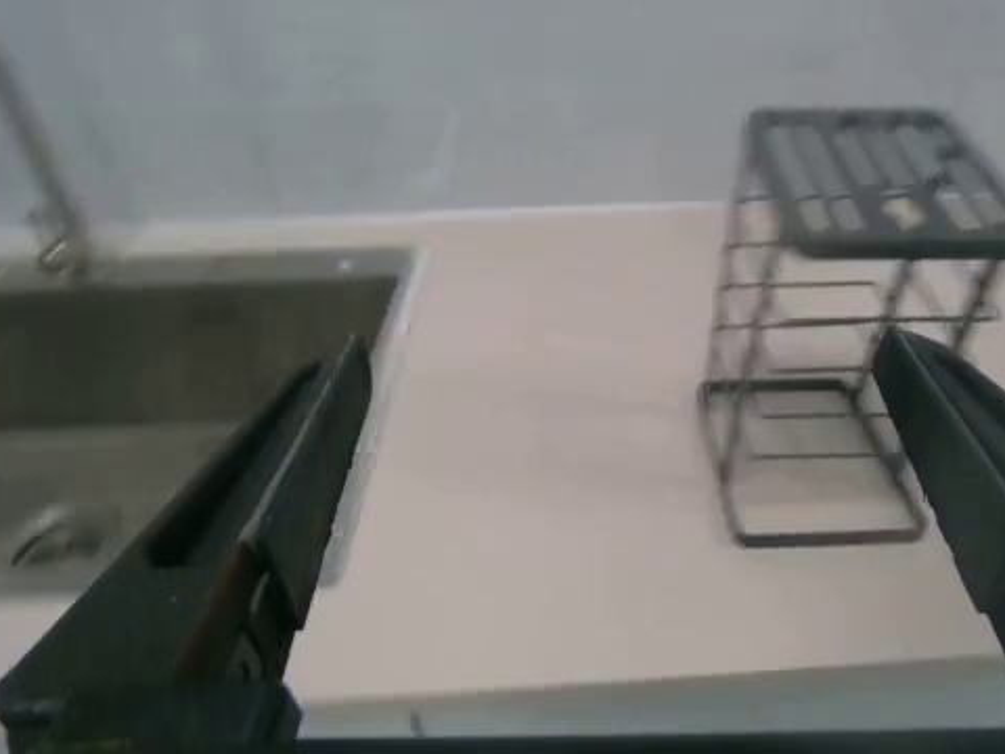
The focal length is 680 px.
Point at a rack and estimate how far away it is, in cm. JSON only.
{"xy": [867, 189], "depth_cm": 33.2}
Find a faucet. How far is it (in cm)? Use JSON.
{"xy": [59, 218], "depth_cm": 69.4}
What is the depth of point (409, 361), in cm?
60.2
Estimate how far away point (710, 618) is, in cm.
39.4
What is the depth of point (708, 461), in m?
0.500
